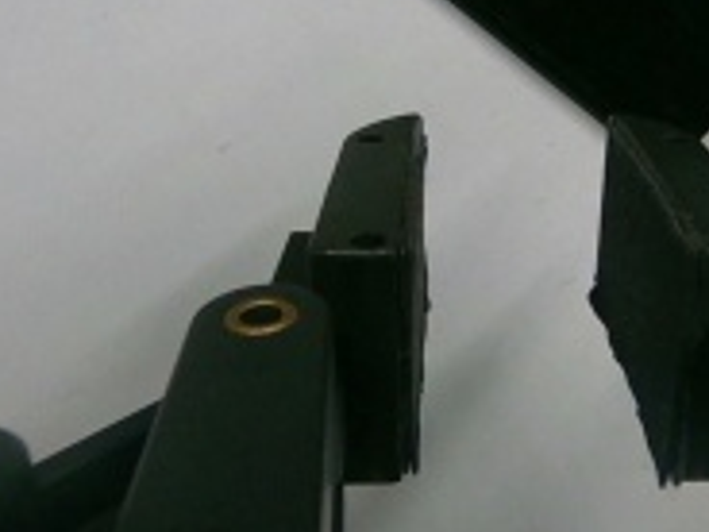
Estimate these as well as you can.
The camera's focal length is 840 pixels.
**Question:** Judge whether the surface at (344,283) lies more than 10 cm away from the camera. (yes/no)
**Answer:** No

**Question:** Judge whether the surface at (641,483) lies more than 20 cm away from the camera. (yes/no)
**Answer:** No

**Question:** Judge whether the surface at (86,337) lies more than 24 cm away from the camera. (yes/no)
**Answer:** No

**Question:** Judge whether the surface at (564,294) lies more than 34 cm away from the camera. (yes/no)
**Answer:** No

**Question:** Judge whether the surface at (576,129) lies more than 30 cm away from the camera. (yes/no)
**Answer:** No

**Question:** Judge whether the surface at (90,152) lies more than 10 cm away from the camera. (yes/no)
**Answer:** Yes

